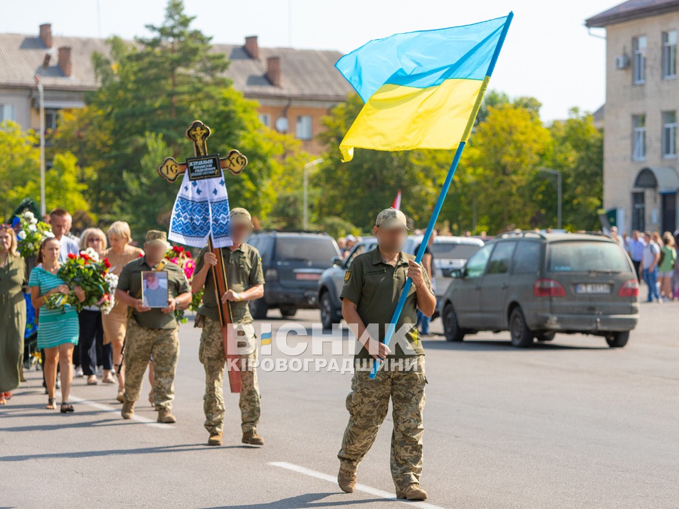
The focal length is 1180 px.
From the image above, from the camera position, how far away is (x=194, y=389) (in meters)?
13.4

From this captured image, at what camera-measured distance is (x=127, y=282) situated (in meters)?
10.9

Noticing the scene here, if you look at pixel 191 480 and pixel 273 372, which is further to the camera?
pixel 273 372

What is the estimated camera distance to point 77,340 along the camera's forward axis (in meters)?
11.7

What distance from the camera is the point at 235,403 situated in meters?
12.2

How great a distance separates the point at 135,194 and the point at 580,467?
2363 inches

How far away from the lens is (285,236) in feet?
84.0

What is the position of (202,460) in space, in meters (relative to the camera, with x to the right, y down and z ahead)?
(-1.03, 1.55, 8.82)

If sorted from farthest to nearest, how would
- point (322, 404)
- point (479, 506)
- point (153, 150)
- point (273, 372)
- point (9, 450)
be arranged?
point (153, 150) > point (273, 372) > point (322, 404) > point (9, 450) > point (479, 506)

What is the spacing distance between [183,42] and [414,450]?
215 feet

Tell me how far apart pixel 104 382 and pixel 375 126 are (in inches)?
291

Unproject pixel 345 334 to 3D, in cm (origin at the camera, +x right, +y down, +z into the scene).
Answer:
(10, 146, 2141)

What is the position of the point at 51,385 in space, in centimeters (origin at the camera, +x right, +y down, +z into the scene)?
(-289, 131, 1176)

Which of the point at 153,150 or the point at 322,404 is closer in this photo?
the point at 322,404

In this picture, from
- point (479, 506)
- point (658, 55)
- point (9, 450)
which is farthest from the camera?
point (658, 55)

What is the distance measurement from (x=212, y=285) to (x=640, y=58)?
4521 cm

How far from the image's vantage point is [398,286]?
24.3 feet

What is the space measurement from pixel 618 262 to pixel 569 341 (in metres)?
2.57

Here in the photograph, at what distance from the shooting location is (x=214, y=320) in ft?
31.4

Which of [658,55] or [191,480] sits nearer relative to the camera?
[191,480]

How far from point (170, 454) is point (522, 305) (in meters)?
10.2

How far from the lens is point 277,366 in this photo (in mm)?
16052

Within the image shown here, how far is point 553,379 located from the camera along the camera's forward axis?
47.0ft
